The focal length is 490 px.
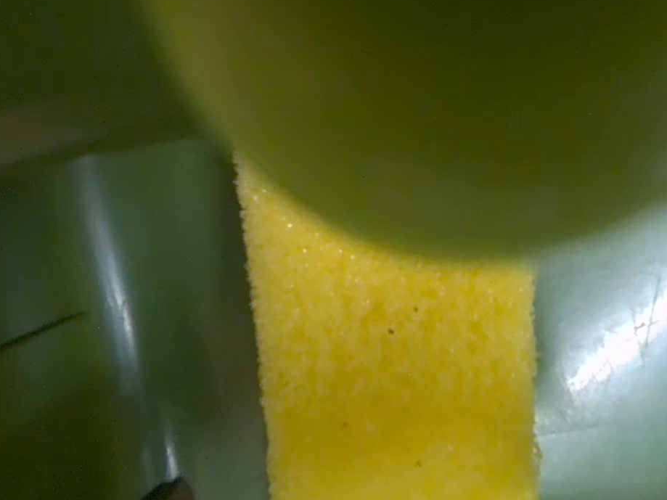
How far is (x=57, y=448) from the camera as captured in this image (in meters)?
0.121

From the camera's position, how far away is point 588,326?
130mm

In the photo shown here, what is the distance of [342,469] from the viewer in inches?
4.46

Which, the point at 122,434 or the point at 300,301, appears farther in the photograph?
the point at 122,434

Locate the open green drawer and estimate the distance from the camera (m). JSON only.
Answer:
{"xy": [657, 403], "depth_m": 0.125}

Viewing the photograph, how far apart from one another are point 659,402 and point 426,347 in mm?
76

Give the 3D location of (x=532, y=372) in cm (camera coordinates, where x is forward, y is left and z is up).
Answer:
(10.4, -4.5, -2.6)

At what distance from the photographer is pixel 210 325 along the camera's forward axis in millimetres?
143

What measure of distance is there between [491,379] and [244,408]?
7.3 centimetres

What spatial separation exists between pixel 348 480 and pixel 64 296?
0.255ft

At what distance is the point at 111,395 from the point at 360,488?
2.63 inches

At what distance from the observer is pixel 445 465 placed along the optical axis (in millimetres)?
108

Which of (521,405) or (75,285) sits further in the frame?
(75,285)

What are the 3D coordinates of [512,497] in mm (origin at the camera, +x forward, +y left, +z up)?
(104, -40, -52)

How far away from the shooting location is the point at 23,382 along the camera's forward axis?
116mm

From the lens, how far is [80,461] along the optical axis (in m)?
0.125

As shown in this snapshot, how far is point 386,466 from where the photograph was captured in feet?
0.364
